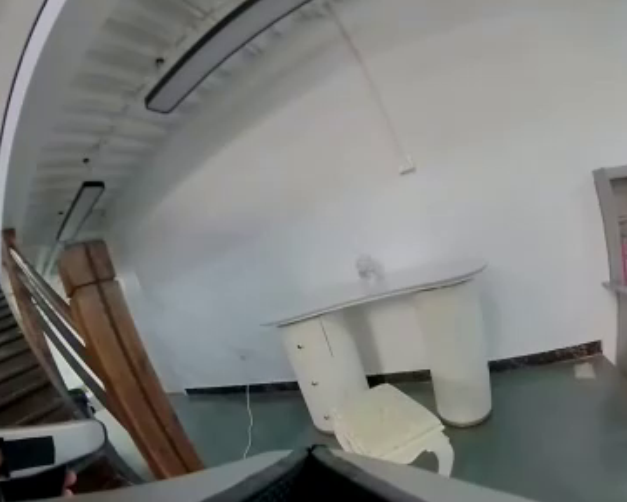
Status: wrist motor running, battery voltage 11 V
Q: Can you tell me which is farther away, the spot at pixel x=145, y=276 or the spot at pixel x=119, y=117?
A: I'd go with the spot at pixel x=145, y=276.
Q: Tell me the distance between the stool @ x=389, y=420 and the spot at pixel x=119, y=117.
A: They're about 2.69 m apart.
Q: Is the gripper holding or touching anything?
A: No, nothing that can be seen
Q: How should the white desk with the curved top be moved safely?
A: Lift it with two people
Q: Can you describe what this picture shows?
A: A tilted wide-angle view of a room with a white desk and a small white plastic seat against a pale wall, a green floor, and a wooden post and stair railing on the left.
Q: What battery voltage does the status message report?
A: 11 V
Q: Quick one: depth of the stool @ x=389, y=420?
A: 0.70 m, roughly.
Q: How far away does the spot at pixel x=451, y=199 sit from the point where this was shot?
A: The depth is 1.42 m.
